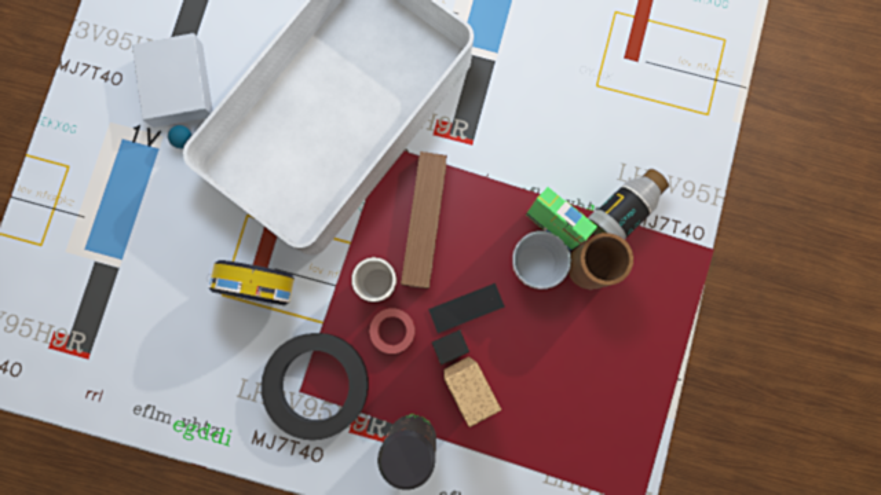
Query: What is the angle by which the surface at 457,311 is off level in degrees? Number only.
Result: 0
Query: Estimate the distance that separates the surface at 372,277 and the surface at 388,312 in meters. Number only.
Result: 0.048
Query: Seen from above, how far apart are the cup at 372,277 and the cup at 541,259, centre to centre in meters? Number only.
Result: 0.180
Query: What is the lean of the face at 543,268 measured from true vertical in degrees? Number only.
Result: 89
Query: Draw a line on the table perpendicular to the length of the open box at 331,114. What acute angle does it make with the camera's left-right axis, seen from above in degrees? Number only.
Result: 38
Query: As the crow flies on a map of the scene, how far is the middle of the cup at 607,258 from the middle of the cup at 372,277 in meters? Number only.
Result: 0.241
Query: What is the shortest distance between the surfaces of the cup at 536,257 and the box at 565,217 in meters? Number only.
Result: 0.006
